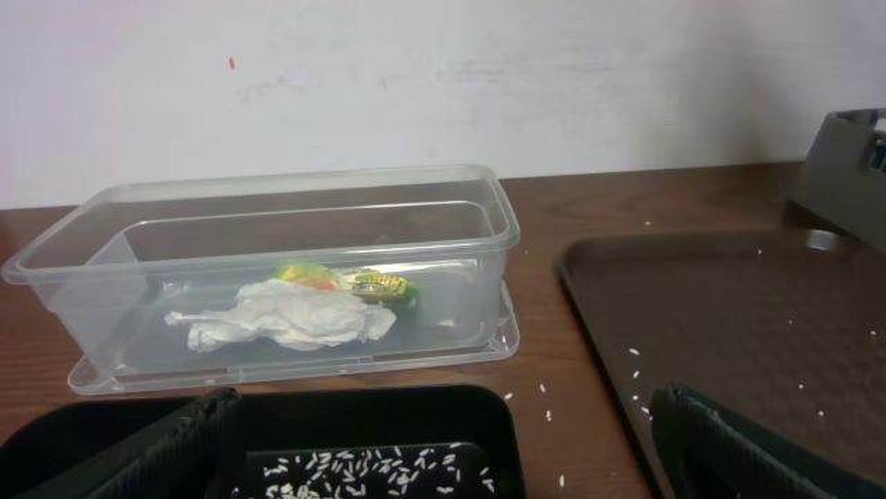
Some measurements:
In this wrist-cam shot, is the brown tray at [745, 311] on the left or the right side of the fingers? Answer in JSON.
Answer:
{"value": "right"}
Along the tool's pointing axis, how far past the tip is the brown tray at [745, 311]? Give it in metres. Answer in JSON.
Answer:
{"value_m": 0.234}
